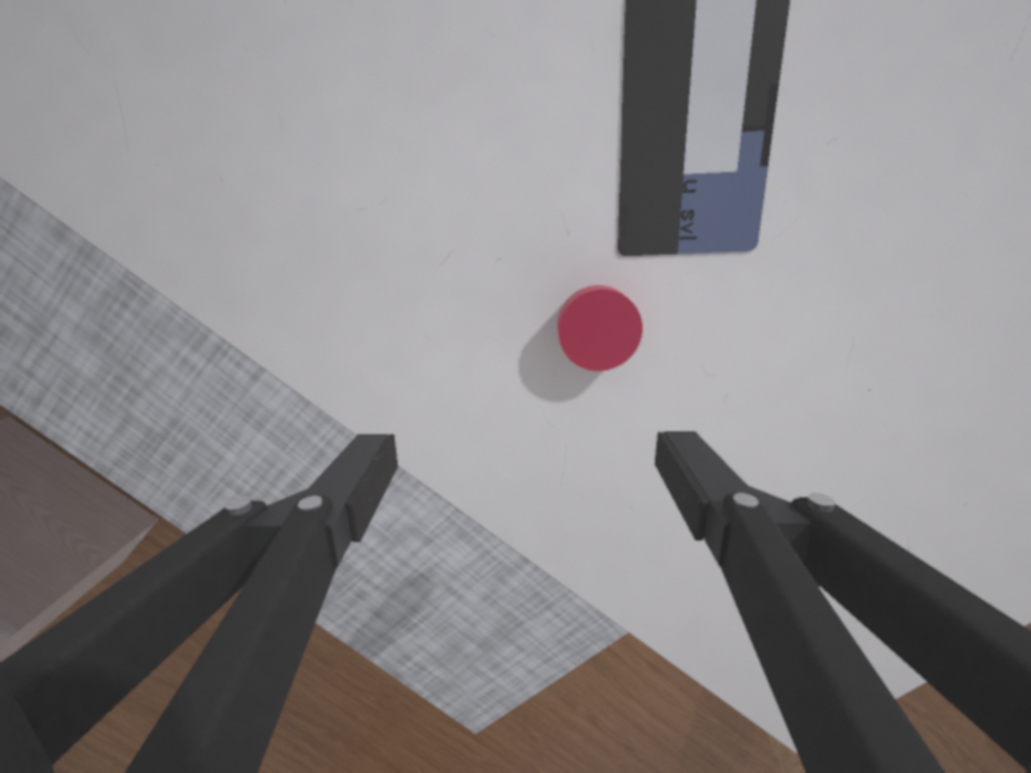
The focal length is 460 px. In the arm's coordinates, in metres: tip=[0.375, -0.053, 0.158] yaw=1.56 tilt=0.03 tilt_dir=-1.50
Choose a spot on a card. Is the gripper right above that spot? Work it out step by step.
Card: at (698, 123)
Where the gripper would land: (529, 370)
Error right in the picture ≈ 0.062 m
Error up in the picture ≈ 0.093 m
Picture right, in the arm's axes = (cos(yaw), sin(yaw)) = (cos(1.56), sin(1.56)) = (0.011, 1.000)
Picture up, in the arm's axes = (-sin(yaw), cos(yaw)) = (-1.000, 0.011)
Move = error right × picture right + error up × picture up = 0.062 × (0.011, 1.000) + 0.093 × (-1.000, 0.011) = (-0.092, 0.063) m
Goal = tip + move = (0.375, -0.053) + (-0.092, 0.063) = (0.283, 0.010) m
Distance to move = √((-0.092)² + 0.063²) = 0.112 m
Lined up (within 0.02 m)? 0.112 ≥ 0.02, so no
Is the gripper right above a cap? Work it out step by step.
Cap: at (599, 328)
Where the gripper would land: (529, 370)
Error right in the picture ≈ 0.028 m
Error up in the picture ≈ 0.021 m
Picture right, in the arm's axes = (cos(yaw), sin(yaw)) = (cos(1.56), sin(1.56)) = (0.011, 1.000)
Picture up, in the arm's axes = (-sin(yaw), cos(yaw)) = (-1.000, 0.011)
Move = error right × picture right + error up × picture up = 0.028 × (0.011, 1.000) + 0.021 × (-1.000, 0.011) = (-0.021, 0.028) m
Goal = tip + move = (0.375, -0.053) + (-0.021, 0.028) = (0.354, -0.025) m
Distance to move = √((-0.021)² + 0.028²) = 0.035 m
Lined up (within 0.02 m)? 0.035 ≥ 0.02, so no
